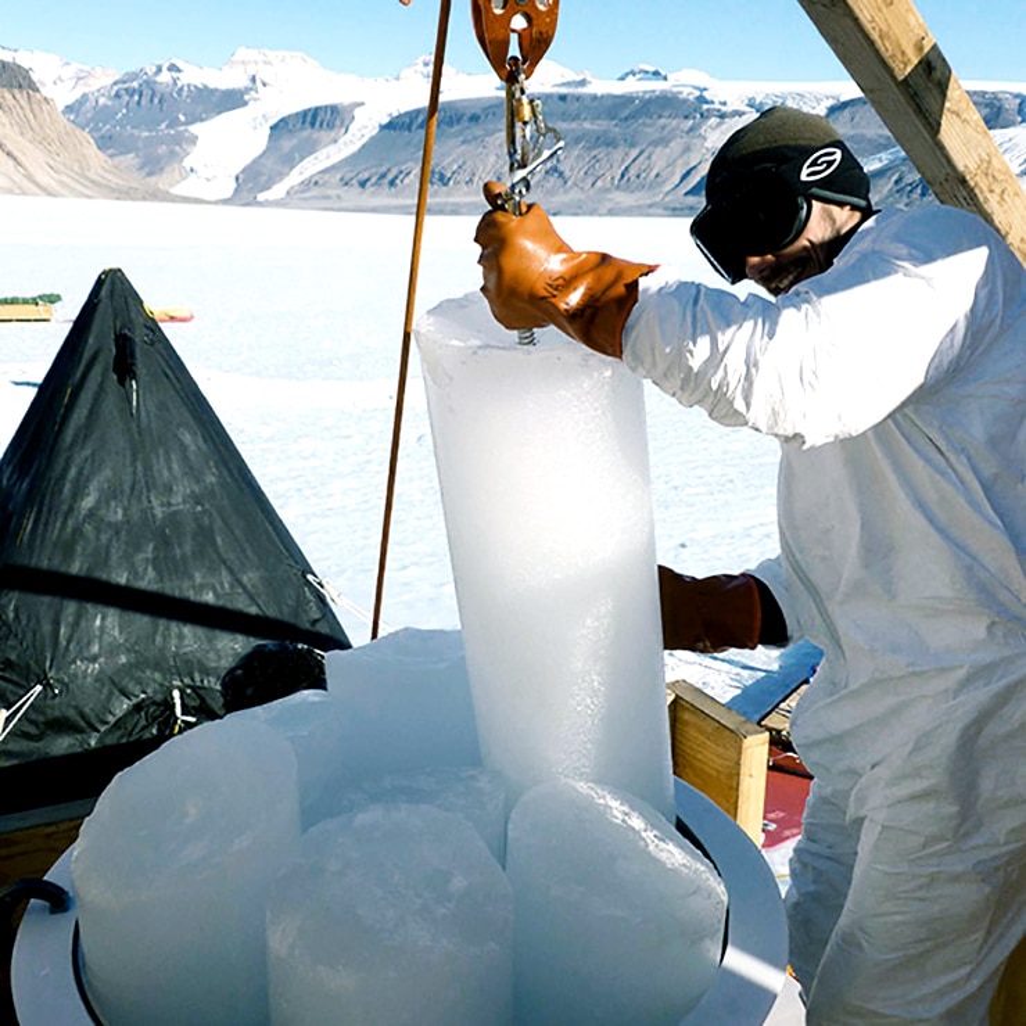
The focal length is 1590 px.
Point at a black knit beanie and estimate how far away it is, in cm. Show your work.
Location: (793, 153)
Edges: (720, 149), (864, 171)
Size in the image = √((864 - 720)² + (171 - 149)²) = 146 px
True size ≈ 20.2 cm
Depth = focal length × true size / size in the image = 1590 × 20.2 / 146 = 220.0 cm
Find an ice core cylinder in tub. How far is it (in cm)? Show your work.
Location: (549, 551)
Edges: (474, 293), (599, 779)
Size in the image = √((599 - 474)² + (779 - 293)²) = 502 px
True size ≈ 63.1 cm
Depth = focal length × true size / size in the image = 1590 × 63.1 / 502 = 199.9 cm
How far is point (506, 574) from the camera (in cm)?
198.2
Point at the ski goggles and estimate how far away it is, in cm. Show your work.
Location: (752, 219)
Edges: (705, 257), (803, 161)
Size in the image = √((803 - 705)² + (257 - 161)²) = 137 px
True size ≈ 18.7 cm
Depth = focal length × true size / size in the image = 1590 × 18.7 / 137 = 217.0 cm
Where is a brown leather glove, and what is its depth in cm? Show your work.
Location: (553, 279)
Edges: (477, 229), (624, 323)
Size in the image = √((624 - 477)² + (323 - 229)²) = 174 px
True size ≈ 20.7 cm
Depth = focal length × true size / size in the image = 1590 × 20.7 / 174 = 189.2 cm
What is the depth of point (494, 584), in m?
1.993
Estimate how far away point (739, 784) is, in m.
2.670
